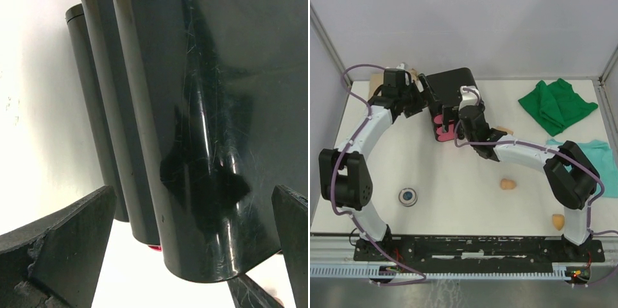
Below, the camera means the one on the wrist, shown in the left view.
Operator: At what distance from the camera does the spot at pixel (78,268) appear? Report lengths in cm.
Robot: 10.5 centimeters
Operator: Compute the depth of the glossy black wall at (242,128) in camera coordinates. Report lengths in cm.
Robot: 14.2 centimeters
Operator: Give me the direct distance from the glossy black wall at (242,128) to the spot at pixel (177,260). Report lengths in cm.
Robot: 8.3 centimeters
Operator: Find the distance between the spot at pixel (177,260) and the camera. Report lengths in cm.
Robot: 15.8 centimeters
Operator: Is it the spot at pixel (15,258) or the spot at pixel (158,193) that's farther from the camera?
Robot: the spot at pixel (158,193)
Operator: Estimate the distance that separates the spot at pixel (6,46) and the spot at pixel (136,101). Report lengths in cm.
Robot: 17.7 centimeters
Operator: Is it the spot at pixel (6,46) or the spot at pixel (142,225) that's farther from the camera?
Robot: the spot at pixel (6,46)
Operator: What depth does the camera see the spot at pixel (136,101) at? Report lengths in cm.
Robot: 14.0 centimeters
